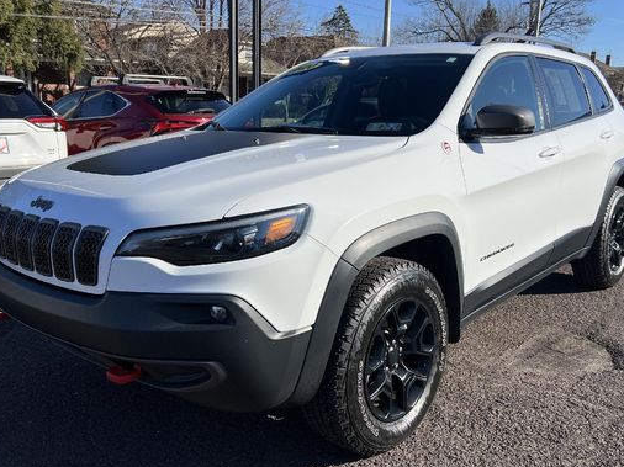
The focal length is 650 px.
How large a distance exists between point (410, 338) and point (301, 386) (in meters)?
0.68

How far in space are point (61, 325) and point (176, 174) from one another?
2.34ft

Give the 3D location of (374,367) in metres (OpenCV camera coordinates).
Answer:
(0.26, 0.56, 2.69)

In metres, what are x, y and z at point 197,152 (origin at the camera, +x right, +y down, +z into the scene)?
(-0.52, -0.37, 2.99)

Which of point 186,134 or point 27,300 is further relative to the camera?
point 186,134

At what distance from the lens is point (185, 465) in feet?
9.11

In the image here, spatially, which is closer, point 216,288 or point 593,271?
point 216,288

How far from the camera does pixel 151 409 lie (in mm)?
3249

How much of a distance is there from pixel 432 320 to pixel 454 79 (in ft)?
4.30

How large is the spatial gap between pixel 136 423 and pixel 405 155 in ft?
5.87

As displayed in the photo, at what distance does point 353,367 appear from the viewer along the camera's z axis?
251cm

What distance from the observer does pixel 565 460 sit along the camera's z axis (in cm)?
272

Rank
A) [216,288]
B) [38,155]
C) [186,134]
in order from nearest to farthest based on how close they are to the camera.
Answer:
[216,288] → [186,134] → [38,155]

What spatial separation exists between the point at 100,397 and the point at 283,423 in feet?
3.26

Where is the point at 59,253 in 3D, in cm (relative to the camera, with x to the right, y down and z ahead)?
(-95, 7, 248)

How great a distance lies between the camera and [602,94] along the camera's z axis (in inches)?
198

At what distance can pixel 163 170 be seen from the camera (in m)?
2.64

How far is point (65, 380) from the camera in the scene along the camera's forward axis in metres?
3.57

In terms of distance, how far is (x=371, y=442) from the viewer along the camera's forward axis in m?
2.67

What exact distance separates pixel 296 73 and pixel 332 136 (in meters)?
1.15

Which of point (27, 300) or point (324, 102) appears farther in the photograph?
point (324, 102)

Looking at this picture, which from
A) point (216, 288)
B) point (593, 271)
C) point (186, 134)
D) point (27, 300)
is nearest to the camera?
point (216, 288)

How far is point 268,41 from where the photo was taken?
34286mm
